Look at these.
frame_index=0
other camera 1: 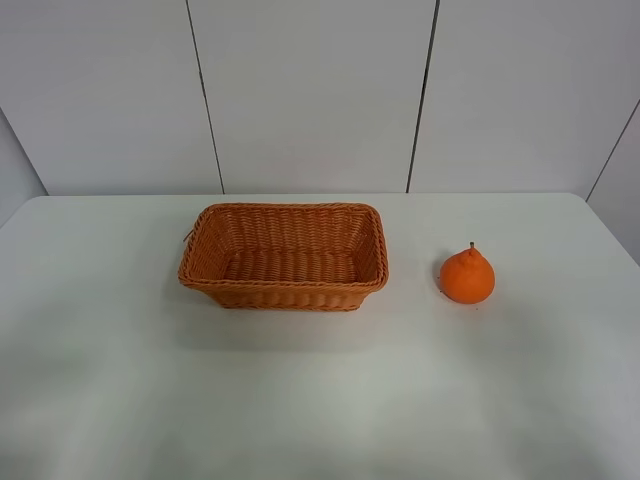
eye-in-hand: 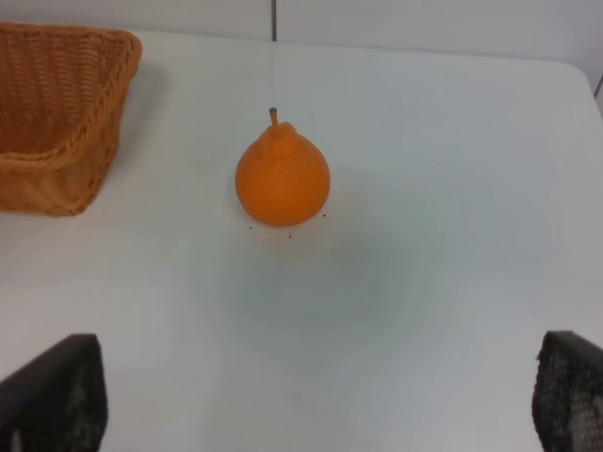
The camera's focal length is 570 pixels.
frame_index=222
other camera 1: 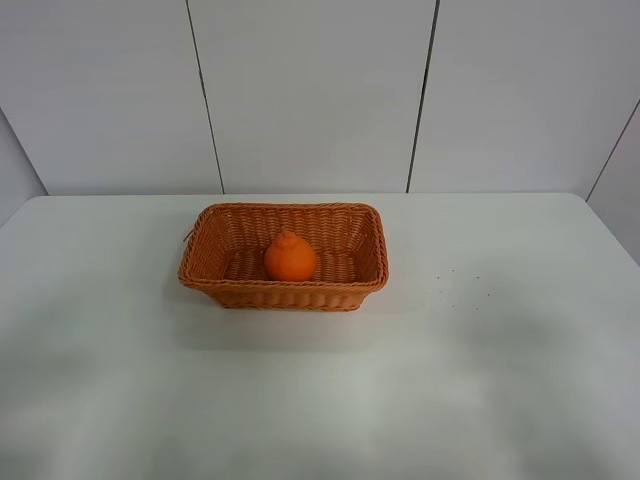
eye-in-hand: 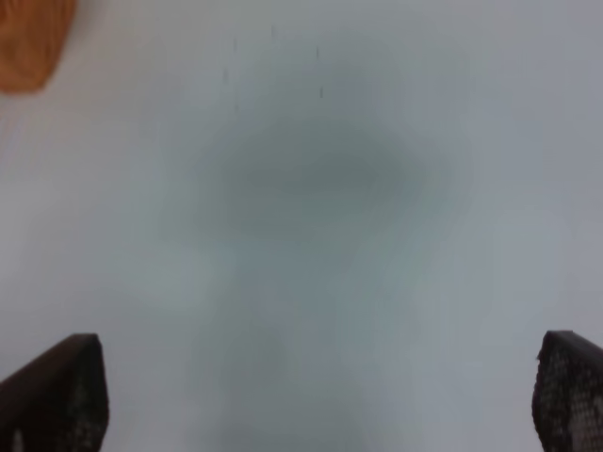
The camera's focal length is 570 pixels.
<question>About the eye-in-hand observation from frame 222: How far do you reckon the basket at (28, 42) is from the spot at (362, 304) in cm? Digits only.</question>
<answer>29.0</answer>
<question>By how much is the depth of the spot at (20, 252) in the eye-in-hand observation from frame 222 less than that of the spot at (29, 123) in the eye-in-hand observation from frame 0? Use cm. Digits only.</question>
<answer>18.7</answer>
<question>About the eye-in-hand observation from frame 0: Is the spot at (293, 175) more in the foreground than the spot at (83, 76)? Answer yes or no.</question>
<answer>Yes.</answer>
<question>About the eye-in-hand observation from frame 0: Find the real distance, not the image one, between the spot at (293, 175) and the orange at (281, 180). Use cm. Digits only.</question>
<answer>1.1</answer>
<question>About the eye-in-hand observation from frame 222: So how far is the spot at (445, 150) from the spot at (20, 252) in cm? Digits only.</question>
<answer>31.0</answer>
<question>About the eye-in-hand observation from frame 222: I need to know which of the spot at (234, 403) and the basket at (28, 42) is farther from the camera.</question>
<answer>basket at (28, 42)</answer>
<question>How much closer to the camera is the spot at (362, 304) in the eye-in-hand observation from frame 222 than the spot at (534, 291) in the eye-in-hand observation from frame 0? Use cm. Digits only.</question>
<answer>7.1</answer>
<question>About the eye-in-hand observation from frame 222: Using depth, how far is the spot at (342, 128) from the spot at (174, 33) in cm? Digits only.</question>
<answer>17.4</answer>
